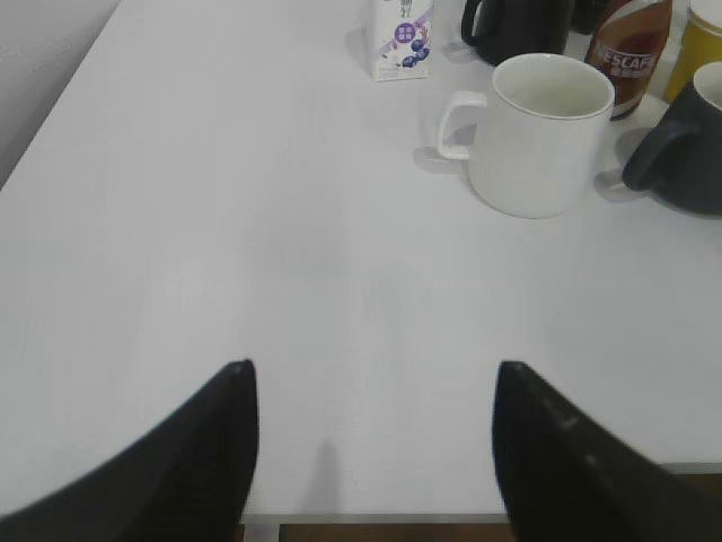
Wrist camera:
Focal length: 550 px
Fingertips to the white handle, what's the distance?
0.320 m.

